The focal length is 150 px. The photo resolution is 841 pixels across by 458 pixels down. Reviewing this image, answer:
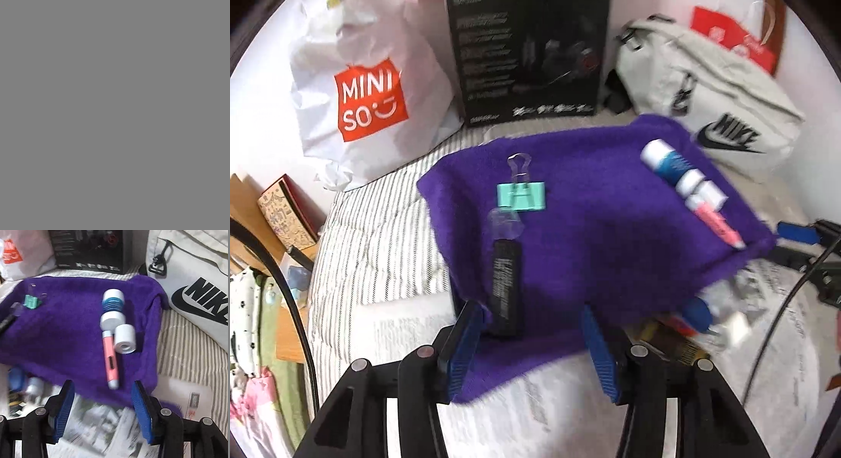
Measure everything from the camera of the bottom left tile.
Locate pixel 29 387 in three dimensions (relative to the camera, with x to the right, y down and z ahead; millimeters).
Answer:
(-108, 57, 159)

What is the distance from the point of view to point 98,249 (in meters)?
0.304

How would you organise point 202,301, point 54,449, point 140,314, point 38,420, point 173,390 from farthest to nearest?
point 140,314
point 202,301
point 173,390
point 54,449
point 38,420

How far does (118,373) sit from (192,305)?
16.4cm

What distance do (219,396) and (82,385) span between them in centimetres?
19.8

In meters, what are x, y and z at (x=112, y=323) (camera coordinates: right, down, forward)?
(-0.002, -0.029, 0.207)

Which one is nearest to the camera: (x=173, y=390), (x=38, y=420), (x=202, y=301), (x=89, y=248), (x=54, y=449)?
(x=38, y=420)

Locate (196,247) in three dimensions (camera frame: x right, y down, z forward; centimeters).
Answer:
(13.5, -15.3, 16.6)

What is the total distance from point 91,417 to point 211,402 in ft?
0.528

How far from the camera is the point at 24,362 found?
0.530ft

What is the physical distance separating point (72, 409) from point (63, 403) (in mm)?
101

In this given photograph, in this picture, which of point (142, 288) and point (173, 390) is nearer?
point (173, 390)

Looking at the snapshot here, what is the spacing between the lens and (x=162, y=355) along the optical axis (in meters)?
0.210

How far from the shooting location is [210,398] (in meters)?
0.155

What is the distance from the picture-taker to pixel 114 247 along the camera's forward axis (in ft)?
0.953

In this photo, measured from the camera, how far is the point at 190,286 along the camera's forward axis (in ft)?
0.647

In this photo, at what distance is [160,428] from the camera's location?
0.217 feet

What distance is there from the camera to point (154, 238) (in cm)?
20.5

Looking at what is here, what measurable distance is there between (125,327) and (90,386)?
3.69 inches

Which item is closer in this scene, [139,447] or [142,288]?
[139,447]

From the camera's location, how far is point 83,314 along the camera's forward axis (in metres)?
0.256

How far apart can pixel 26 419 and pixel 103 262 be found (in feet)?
1.219

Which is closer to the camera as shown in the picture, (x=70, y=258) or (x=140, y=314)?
(x=140, y=314)
